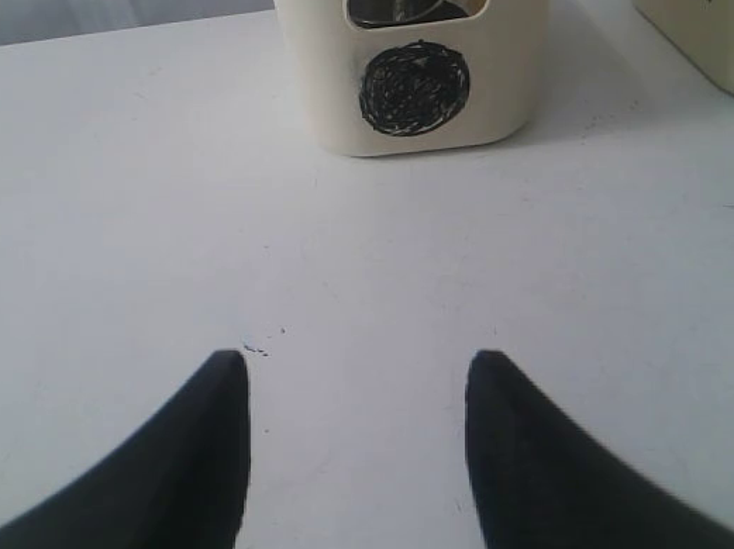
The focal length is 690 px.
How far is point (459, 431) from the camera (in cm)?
27.3
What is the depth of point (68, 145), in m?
0.505
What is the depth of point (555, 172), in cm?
40.8
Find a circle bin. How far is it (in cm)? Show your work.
Position in the image: (324, 65)
Edge pixels: (285, 33), (547, 33)
Size in pixels = 547 − 285 = 262 px
True size ≈ 14.6 cm
Depth = focal length × true size / size in pixels = 690 × 14.6 / 262 = 38.5 cm
